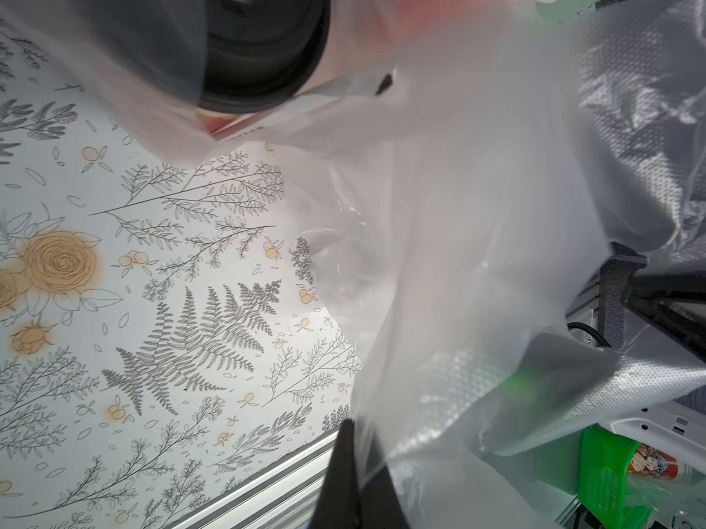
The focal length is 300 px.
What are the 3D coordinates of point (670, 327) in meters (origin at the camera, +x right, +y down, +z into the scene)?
(0.157, 0.029, 0.148)

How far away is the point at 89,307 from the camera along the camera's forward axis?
0.756ft

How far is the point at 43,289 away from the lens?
0.216 metres

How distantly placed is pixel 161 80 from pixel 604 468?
3.140 feet

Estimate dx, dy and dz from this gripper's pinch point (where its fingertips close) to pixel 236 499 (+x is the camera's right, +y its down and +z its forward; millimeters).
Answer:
(-123, 184, 221)

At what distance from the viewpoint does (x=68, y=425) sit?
0.235 meters

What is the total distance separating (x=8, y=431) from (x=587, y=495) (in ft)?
3.389

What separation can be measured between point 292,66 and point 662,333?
0.706 ft

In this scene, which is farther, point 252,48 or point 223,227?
point 223,227

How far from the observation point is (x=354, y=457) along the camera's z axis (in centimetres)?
7.5

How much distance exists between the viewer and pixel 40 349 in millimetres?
220

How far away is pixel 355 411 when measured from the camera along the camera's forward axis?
0.094m

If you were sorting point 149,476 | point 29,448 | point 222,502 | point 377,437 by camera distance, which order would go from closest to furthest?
point 377,437 < point 29,448 < point 149,476 < point 222,502

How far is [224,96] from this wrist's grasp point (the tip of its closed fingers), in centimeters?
11.3

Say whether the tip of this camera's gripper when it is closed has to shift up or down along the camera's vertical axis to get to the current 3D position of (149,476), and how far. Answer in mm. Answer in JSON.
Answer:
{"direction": "down", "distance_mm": 131}

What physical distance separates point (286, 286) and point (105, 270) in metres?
0.147

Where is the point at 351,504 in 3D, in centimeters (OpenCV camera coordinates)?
(0.0, 4.7, 6.3)

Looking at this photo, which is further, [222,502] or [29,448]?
[222,502]

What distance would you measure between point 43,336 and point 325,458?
29.9cm

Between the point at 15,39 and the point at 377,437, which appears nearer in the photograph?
the point at 377,437

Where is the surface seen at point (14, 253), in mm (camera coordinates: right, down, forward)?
(-236, -7, 205)

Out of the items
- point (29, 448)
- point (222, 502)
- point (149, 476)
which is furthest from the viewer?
point (222, 502)

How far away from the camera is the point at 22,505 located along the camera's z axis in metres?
0.229

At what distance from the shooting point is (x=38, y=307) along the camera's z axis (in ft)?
0.708

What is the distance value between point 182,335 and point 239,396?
8.4 cm

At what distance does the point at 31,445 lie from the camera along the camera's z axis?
0.743ft

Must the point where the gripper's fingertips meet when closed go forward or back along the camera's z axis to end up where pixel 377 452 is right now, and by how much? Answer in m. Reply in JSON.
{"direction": "back", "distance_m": 0.019}
